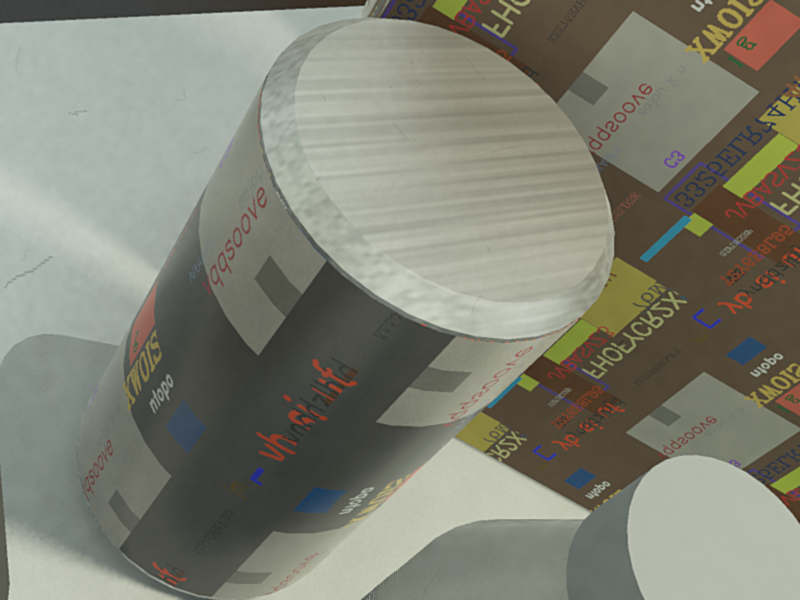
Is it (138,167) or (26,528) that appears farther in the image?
(138,167)

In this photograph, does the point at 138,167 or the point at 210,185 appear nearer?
the point at 210,185

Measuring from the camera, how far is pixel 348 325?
18.3cm

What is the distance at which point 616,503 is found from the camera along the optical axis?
0.146 metres

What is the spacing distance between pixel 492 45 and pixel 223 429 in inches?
3.52

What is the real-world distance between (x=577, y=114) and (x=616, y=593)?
123 mm

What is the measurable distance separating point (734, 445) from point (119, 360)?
150mm

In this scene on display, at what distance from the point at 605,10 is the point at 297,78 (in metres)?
0.065

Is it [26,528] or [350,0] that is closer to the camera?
[26,528]

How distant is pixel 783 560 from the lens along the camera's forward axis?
5.81 inches

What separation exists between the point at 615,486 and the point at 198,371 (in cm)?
14.7

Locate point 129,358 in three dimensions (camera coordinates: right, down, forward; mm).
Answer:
(-53, 12, 237)

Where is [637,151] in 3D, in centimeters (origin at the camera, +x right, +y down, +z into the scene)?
(4.8, -3.0, 24.1)

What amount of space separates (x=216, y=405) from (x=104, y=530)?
0.212ft

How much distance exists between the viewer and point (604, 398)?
0.971ft

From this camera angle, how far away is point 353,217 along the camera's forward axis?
178 millimetres

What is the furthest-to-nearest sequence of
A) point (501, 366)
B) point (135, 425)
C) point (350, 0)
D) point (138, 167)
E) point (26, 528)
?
point (350, 0)
point (138, 167)
point (26, 528)
point (135, 425)
point (501, 366)

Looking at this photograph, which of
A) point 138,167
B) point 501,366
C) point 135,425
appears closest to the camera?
point 501,366

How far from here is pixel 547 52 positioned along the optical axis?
0.756 feet

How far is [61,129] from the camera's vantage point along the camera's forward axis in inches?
12.62

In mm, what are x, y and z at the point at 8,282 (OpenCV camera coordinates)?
(-94, -4, 288)

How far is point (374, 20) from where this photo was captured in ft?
0.673

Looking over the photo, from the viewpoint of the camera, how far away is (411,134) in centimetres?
19.4
